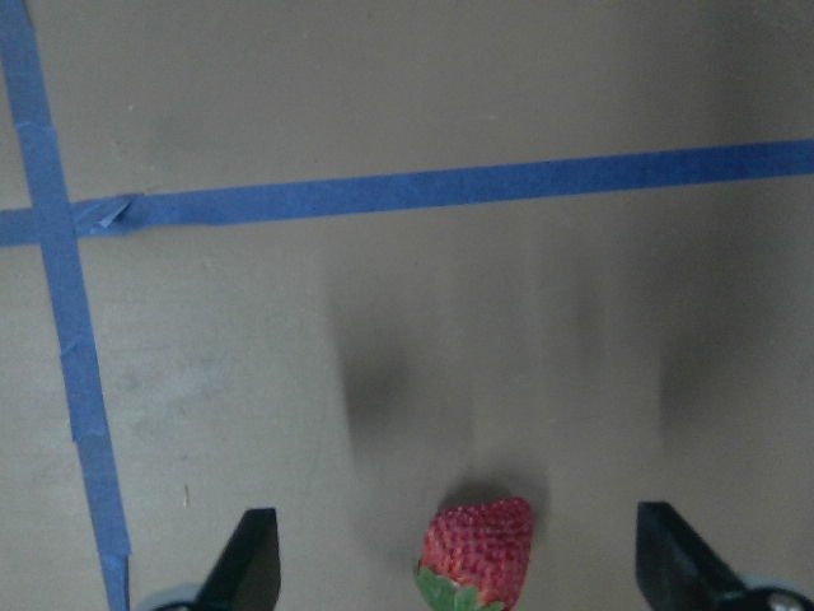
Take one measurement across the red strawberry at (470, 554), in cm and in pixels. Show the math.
Actual size ≈ 3.0 cm
Edge pixels: (422, 554), (528, 554)
Size in the image = 528 - 422 = 106 px
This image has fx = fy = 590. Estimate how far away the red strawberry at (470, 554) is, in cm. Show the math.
Distance from the camera = focal length × actual size / size in the image = 590 × 3.0 / 106 = 16.7 cm
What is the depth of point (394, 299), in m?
0.171
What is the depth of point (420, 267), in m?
0.170
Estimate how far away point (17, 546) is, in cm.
17.9
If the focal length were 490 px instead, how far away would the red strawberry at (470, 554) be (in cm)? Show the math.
Distance from the camera = focal length × actual size / size in the image = 490 × 3.0 / 106 = 13.9 cm
